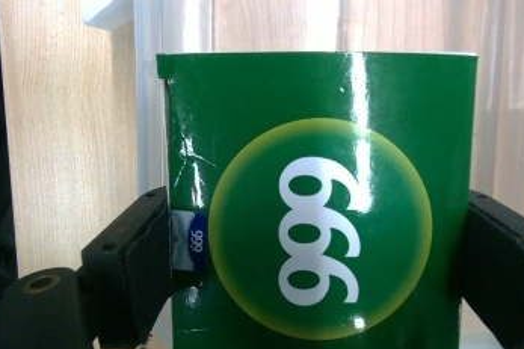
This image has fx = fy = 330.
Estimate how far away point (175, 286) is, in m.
0.08
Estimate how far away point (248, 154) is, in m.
0.08
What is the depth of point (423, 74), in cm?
7.5
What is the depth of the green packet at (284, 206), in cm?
8.1
